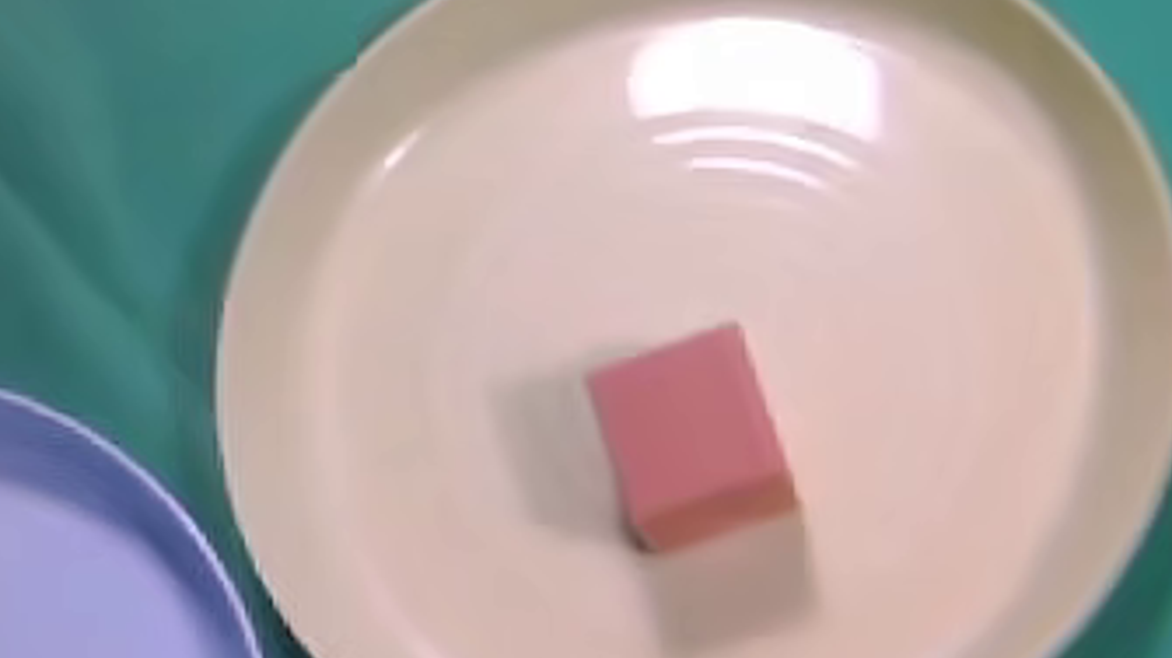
how wide would u say the cube seen at (683, 414) is
Give it in inches.
The cube seen at (683, 414): about 1.2 in.
